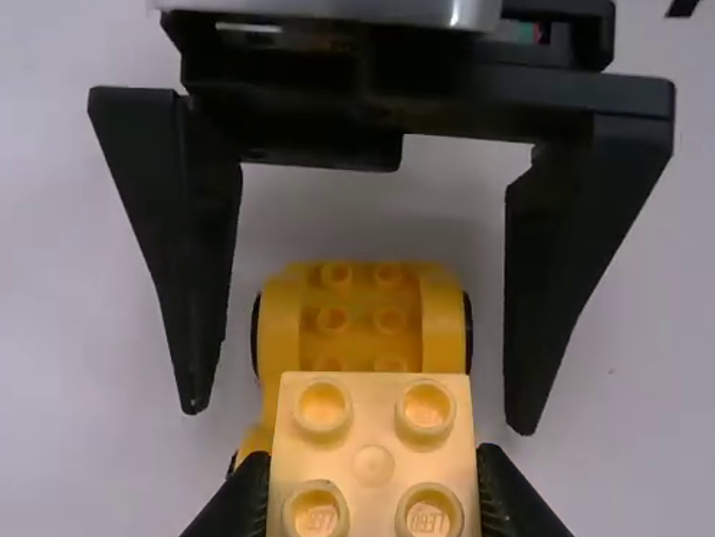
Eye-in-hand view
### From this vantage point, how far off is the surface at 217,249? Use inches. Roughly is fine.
I'd say 6 in.

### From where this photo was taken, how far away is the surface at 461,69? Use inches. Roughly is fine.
The depth is 5 in.

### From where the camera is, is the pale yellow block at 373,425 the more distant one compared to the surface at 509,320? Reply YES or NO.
NO

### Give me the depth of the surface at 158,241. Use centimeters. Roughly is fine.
Depth: 13 cm.

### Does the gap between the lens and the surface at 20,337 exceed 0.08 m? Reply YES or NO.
YES

